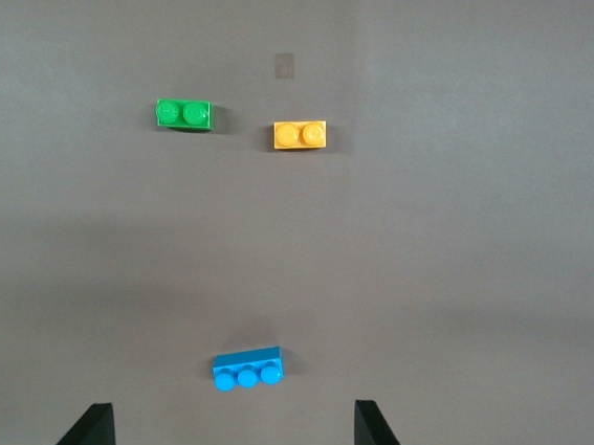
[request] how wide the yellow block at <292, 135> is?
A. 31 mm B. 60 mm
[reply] A.
